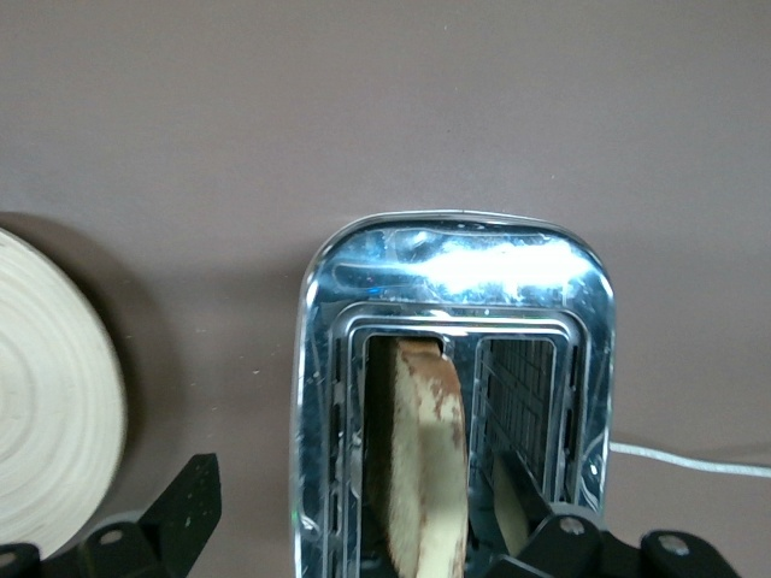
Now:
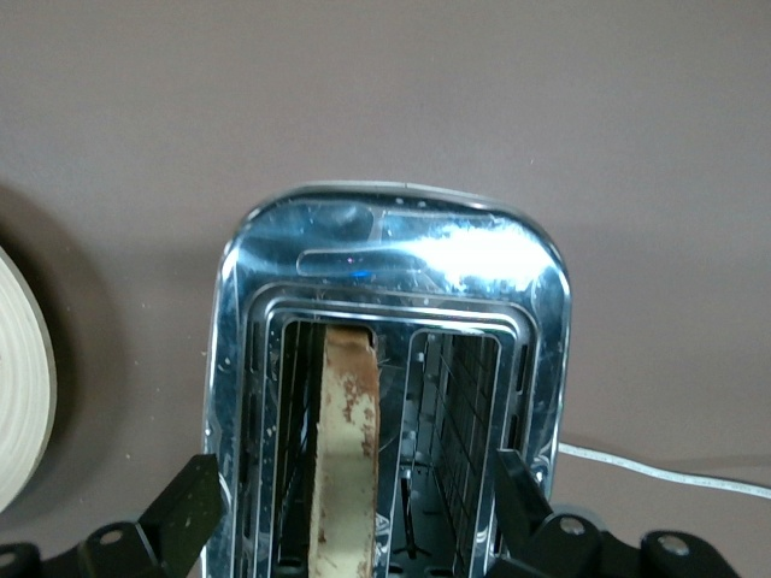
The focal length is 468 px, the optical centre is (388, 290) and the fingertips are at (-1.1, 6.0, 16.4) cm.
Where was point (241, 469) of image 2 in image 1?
[330, 471]
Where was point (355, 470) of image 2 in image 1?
[450, 460]
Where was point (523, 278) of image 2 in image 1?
[572, 287]
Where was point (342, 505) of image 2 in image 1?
[441, 491]
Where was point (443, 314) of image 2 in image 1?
[503, 323]
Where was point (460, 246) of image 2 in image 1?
[516, 261]
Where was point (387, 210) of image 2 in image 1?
[451, 233]
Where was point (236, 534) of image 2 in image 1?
[328, 529]
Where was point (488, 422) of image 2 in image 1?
[547, 416]
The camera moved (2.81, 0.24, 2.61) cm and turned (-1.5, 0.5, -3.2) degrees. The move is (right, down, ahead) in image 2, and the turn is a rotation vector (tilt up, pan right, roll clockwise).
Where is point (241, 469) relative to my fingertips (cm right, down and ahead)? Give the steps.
Same point in image 1: (330, 471)
Lens distortion: small
Without the rotation = (330, 471) rotated by (1.5, -0.5, 3.2) degrees = (317, 454)
Disparity in x = 317 − 241 = 76 px
Pixels from centre = 317 − 388 = -71 px
Depth = (focal length × move right − pixels from centre × move ahead) / disparity = (468 × 2.81 − (-71) × 2.61) / 76 = (1315.08 − (-185.31)) / 76 = 1500.39 / 76 = 19.7 cm
Right of the camera = (x − centre x) × depth / focal length = (241 − 388) × 19.7 / 468 = -6.2 cm
Down from the camera = (y − centre y) × depth / focal length = (469 − 290) × 19.7 / 468 = 7.5 cm
From the fingertips = (right, down, depth) − fingertips = (-6.2, 7.5, 19.7) − (-1.1, 6.0, 16.4) = (-5.1, 1.5, 3.3) cm
Would the fingertips close on that exact spot? no
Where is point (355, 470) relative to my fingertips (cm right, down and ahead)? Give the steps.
Same point in image 1: (450, 460)
Lens distortion: small
Without the rotation = (450, 460) rotated by (1.5, -0.5, 3.2) degrees = (436, 449)
Disparity in x = 436 − 355 = 81 px
Pixels from centre = 436 − 388 = 48 px
Depth = (focal length × move right − pixels from centre × move ahead) / disparity = (468 × 2.81 − 48 × 2.61) / 81 = (1315.08 − 125.28) / 81 = 1189.8 / 81 = 14.7 cm
Right of the camera = (x − centre x) × depth / focal length = (355 − 388) × 14.7 / 468 = -1.0 cm
Down from the camera = (y − centre y) × depth / focal length = (470 − 290) × 14.7 / 468 = 5.7 cm
From the fingertips = (right, down, depth) − fingertips = (-1.0, 5.7, 14.7) − (-1.1, 6.0, 16.4) = (0.1, -0.3, -1.7) cm
Would the fingertips close on that exact spot? yes
